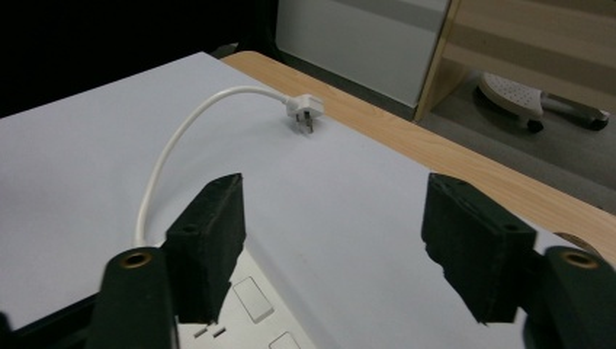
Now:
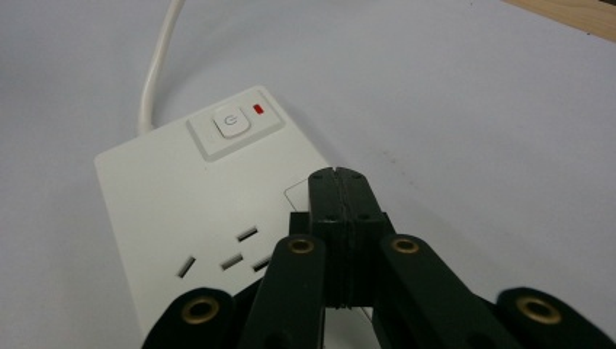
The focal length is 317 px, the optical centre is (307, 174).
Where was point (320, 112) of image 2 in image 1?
[260, 227]
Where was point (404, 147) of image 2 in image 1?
[312, 251]
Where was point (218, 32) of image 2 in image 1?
[192, 164]
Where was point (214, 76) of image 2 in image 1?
[188, 199]
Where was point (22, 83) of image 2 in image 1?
[42, 204]
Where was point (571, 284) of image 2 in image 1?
[400, 335]
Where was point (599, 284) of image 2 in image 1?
[415, 334]
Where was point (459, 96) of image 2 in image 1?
[350, 214]
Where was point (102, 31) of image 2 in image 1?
[104, 161]
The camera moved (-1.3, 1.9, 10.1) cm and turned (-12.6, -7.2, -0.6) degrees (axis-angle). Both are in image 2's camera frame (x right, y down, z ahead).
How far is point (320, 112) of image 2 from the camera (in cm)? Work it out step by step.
Same point in image 1: (260, 227)
Lens distortion: small
With the camera's turn undone = (260, 227) rotated by (12.6, 7.2, 0.6) degrees = (300, 156)
Shift in y = 156 - 112 = 44 px
Pixels from centre = 156 - 174 = -18 px
Depth = (focal length * move down - pixels from centre * move ahead) / shift = (317 * 1.9 - (-18) * 10.1) / 44 = (602.3 - (-181.8)) / 44 = 784.1 / 44 = 17.8 cm
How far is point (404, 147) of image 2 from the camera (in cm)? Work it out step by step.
Same point in image 1: (312, 251)
Lens distortion: small
With the camera's turn undone = (312, 251) rotated by (12.6, 7.2, 0.6) degrees = (351, 180)
Shift in x = 351 - 404 = -53 px
Pixels from centre = 351 - 307 = 44 px
Depth = (focal length * move right - pixels from centre * move ahead) / shift = (317 * (-1.3) - 44 * 10.1) / (-53) = (-412.1 - 444.4) / (-53) = -856.5 / (-53) = 16.2 cm
